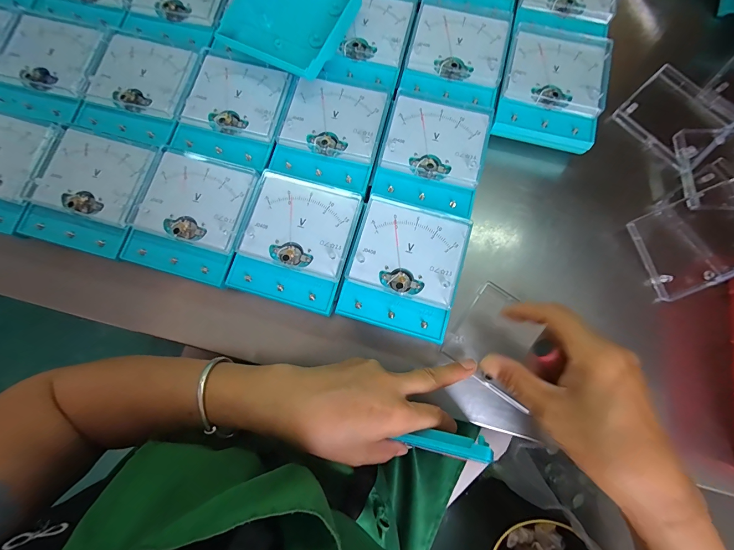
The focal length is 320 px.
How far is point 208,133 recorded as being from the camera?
1.038 feet

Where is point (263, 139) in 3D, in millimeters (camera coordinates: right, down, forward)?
(-101, -133, 311)

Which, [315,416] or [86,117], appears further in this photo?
[86,117]

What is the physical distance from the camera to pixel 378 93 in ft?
1.05

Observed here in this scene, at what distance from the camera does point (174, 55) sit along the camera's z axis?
0.33m

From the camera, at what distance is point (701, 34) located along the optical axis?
0.38 m

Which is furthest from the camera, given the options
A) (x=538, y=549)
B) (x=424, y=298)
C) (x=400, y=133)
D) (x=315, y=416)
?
(x=538, y=549)

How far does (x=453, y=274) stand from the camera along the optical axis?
28.4cm

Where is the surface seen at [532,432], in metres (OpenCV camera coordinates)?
(0.150, 0.143, 0.287)

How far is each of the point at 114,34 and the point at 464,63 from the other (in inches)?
14.45

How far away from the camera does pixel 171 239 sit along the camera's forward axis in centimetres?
29.3

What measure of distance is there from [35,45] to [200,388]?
0.41 m

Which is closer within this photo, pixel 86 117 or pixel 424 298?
pixel 424 298

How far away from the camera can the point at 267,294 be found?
0.29 meters

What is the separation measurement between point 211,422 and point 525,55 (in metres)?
0.44

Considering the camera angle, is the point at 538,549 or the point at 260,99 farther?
the point at 538,549

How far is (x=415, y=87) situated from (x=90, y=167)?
0.33 m

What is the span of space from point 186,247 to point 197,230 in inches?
0.73

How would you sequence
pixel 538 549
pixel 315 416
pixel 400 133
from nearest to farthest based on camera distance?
pixel 315 416, pixel 400 133, pixel 538 549

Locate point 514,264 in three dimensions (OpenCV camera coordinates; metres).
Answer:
(0.149, -0.010, 0.318)

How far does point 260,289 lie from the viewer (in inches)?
11.39

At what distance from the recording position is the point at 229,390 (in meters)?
0.23

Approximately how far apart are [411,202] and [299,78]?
17.3cm
